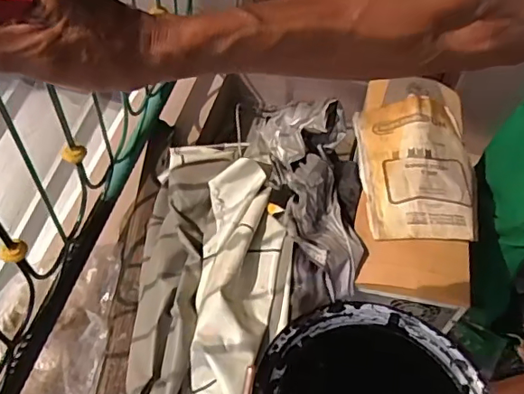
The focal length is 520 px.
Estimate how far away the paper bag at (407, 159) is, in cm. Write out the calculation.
Opposite edges: (414, 94), (414, 239)
Actual size ≈ 25.2 cm
Size in the image = 239 − 94 = 145 px
Depth = focal length × actual size / size in the image = 520 × 25.2 / 145 = 90.4 cm
